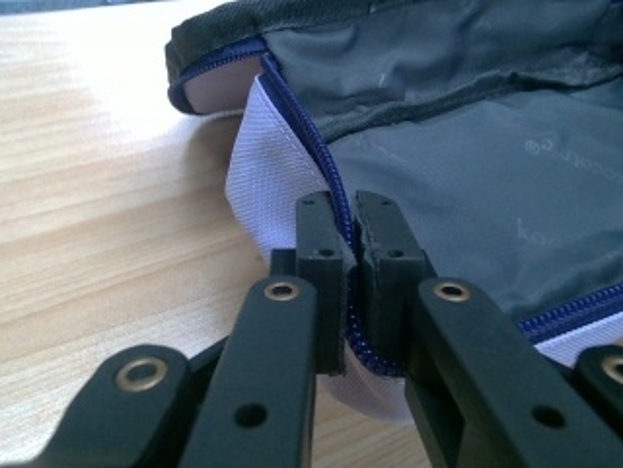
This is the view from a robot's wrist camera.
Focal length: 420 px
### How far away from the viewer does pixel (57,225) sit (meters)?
0.183

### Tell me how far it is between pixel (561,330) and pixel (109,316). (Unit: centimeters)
15.5

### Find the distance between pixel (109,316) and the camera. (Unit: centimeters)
16.6

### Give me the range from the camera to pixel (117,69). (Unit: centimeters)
24.5

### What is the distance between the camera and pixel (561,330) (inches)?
4.1

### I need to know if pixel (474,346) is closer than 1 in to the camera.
nope

